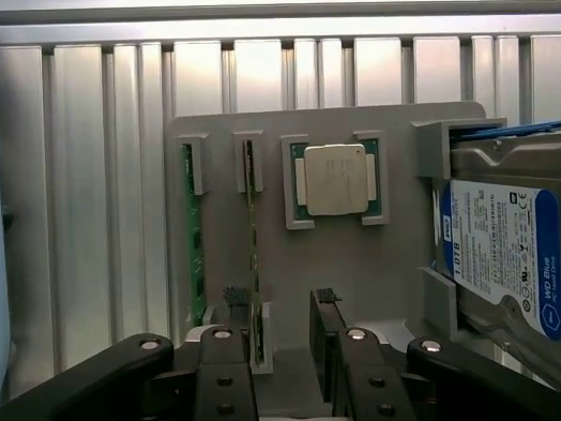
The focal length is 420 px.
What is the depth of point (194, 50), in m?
0.277
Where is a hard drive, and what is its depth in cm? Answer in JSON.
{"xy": [522, 204], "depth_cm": 17.6}
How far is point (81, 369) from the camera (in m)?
0.088
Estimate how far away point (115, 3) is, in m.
0.275
